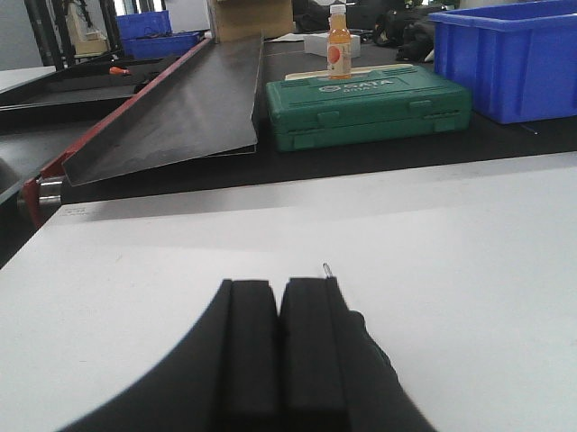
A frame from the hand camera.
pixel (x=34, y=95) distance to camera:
216.9 centimetres
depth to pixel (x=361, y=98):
76.4 centimetres
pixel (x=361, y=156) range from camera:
76.2 centimetres
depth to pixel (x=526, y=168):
69.9 centimetres
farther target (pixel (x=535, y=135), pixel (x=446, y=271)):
pixel (x=535, y=135)
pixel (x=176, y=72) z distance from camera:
148.6 centimetres
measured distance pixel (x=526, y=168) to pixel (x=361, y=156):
25.4 centimetres
